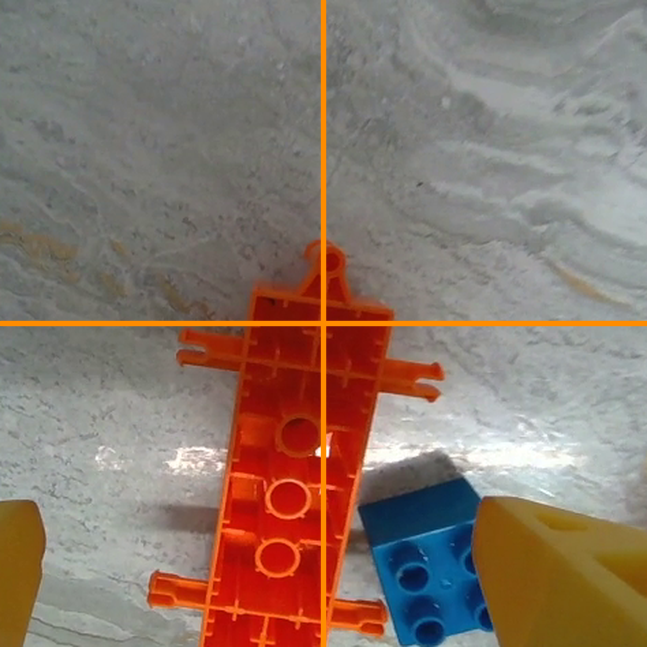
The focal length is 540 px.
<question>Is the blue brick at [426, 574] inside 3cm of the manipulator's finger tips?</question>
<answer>no</answer>
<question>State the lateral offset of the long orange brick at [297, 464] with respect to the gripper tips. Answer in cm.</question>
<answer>right: 1</answer>
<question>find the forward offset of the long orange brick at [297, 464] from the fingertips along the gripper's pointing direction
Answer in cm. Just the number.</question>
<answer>3</answer>
